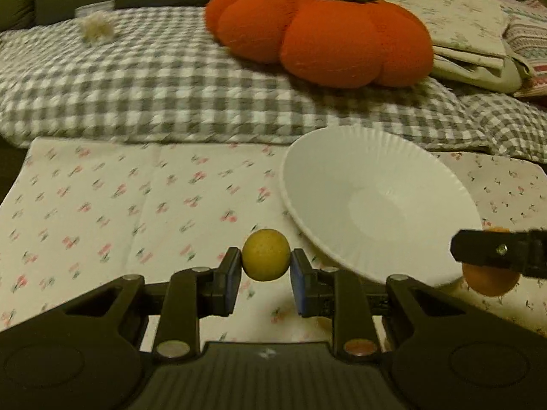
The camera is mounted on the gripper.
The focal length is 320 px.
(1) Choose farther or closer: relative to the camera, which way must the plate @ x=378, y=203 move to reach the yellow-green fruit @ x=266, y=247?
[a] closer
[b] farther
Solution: a
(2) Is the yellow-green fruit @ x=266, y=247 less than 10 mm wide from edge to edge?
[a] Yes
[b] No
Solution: b
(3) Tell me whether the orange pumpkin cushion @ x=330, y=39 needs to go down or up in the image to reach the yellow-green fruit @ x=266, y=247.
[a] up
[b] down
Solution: b
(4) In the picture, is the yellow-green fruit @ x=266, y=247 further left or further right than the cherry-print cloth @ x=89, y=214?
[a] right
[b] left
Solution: a
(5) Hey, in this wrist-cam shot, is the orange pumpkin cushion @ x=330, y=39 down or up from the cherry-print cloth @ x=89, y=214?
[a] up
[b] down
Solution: a
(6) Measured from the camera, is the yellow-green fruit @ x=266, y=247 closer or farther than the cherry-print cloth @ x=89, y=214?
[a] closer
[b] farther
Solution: a
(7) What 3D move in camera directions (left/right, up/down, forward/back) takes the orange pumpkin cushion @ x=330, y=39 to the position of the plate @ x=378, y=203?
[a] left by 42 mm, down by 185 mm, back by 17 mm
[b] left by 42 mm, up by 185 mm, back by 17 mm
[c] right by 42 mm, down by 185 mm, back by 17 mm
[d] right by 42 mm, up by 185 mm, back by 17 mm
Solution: c
